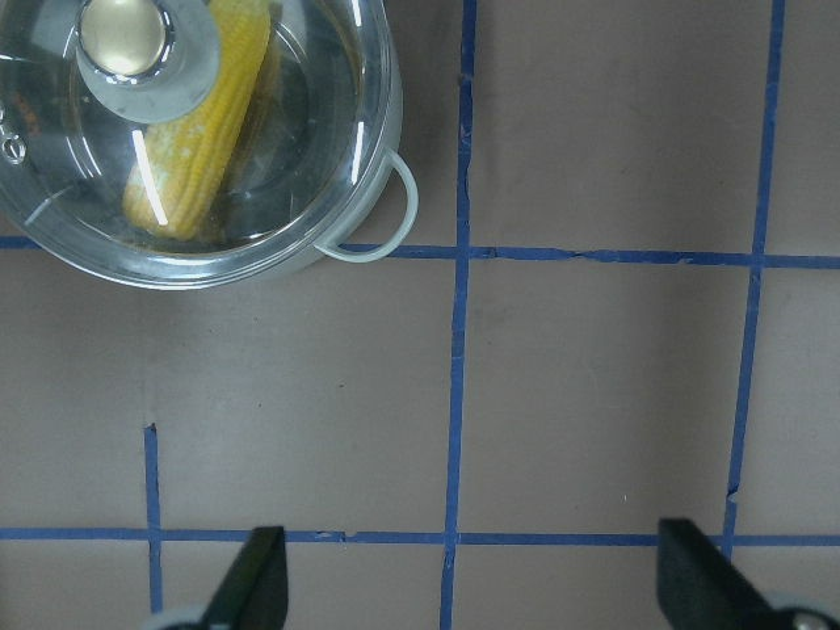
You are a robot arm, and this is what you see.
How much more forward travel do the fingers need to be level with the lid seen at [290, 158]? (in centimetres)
I'd say 27.6 cm.

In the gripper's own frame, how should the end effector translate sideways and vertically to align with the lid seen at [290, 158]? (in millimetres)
The gripper should go 105 mm to the left and 142 mm up.

